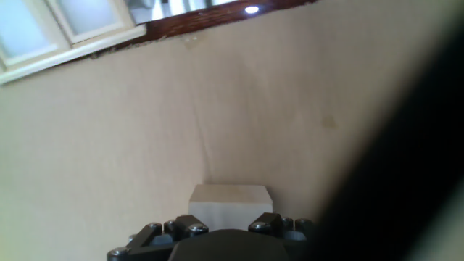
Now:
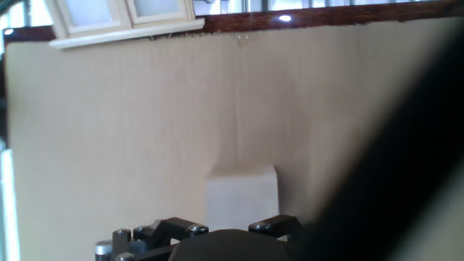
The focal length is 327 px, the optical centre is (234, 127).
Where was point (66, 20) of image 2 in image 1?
[0, 53]
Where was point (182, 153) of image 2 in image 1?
[148, 172]
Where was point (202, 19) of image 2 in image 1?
[142, 26]
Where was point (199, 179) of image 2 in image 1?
[171, 196]
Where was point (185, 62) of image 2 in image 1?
[134, 75]
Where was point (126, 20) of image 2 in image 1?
[63, 41]
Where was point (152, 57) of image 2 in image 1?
[98, 76]
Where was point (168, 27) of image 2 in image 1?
[108, 41]
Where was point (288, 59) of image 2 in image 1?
[242, 53]
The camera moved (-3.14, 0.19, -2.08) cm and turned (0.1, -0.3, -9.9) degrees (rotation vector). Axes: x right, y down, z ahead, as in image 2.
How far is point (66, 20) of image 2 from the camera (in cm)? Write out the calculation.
Same point in image 1: (0, 53)
Lens distortion: small
With the camera's turn undone = (0, 53) rotated by (-0.1, 0.3, 9.9) degrees = (19, 15)
Shift in x = 19 - 66 = -47 px
Pixels from centre = 19 - 234 = -215 px
Depth = (focal length × move right - pixels from centre × move ahead) / shift = (327 × (-3.14) - (-215) × (-2.08)) / (-47) = (-1026.78 - 447.2) / (-47) = -1473.98 / (-47) = 31.4 cm
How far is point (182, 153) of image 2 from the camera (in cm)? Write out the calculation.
Same point in image 1: (148, 172)
Lens distortion: small
With the camera's turn undone = (148, 172) rotated by (-0.1, 0.3, 9.9) degrees = (143, 157)
Shift in x = 143 - 182 = -39 px
Pixels from centre = 143 - 234 = -91 px
Depth = (focal length × move right - pixels from centre × move ahead) / shift = (327 × (-3.14) - (-91) × (-2.08)) / (-39) = (-1026.78 - 189.28) / (-39) = -1216.06 / (-39) = 31.2 cm
